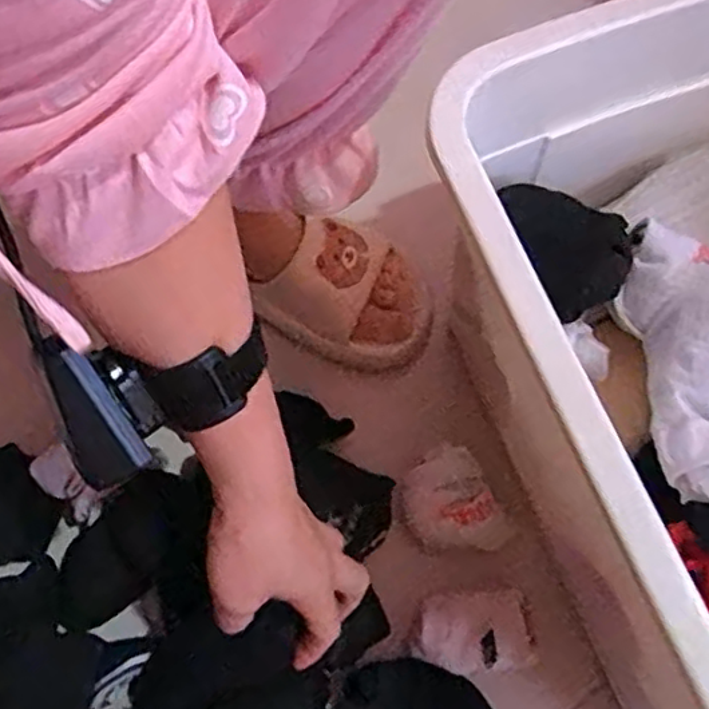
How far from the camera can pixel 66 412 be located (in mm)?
348

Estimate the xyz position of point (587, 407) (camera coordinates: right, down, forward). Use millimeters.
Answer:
(102, 23, 335)

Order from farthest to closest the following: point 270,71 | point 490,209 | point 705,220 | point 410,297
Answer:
point 410,297
point 705,220
point 490,209
point 270,71

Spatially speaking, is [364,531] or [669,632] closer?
[669,632]

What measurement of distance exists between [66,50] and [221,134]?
0.208 ft

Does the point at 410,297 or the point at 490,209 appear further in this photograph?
the point at 410,297

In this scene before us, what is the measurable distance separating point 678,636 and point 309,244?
375 mm

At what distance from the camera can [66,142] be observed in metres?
0.262

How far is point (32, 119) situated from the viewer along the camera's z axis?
25.5 centimetres

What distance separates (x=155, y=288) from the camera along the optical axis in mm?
317

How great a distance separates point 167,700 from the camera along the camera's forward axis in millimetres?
497

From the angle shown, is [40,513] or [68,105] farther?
[40,513]

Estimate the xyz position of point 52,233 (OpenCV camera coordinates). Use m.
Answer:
(-0.117, -0.047, 0.300)

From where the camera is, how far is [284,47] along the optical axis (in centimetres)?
27.2

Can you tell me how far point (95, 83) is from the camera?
0.817 ft

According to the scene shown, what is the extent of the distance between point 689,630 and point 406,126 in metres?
0.476

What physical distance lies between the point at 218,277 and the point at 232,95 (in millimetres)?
82

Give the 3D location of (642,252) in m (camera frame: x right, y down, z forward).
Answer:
(0.187, -0.066, 0.491)

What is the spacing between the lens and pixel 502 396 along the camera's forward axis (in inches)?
23.57

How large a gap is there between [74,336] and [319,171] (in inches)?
7.30

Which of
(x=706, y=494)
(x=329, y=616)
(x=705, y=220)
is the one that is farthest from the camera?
(x=705, y=220)

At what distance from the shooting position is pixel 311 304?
59.5 centimetres

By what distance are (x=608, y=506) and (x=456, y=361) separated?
0.310m
